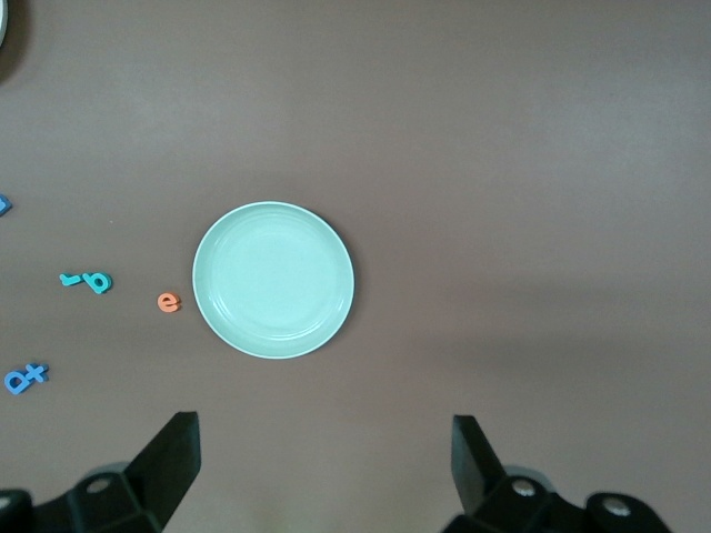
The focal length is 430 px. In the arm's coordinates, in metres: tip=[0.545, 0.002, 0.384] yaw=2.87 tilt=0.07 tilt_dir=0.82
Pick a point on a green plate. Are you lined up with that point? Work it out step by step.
Green plate: at (274, 279)
Spot straight below the gripper: (355, 263)
Offset right in the picture ≈ -0.102 m
Offset up in the picture ≈ -0.019 m
Picture right, in the arm's axes = (cos(yaw), sin(yaw)) = (cos(2.87), sin(2.87)) = (-0.963, 0.268)
Picture up, in the arm's axes = (-sin(yaw), cos(yaw)) = (-0.268, -0.963)
Move = offset right · picture right + offset up · picture up = -0.102 · (-0.963, 0.268) + (-0.019) · (-0.268, -0.963) = (0.103, -0.009) m
New position = tip + move = (0.545, 0.002) + (0.103, -0.009) = (0.648, -0.007) m
Distance to move = √(0.103² + (-0.009)²) = 0.103 m
Lined up (within 0.02 m)? 0.103 ≥ 0.02, so no
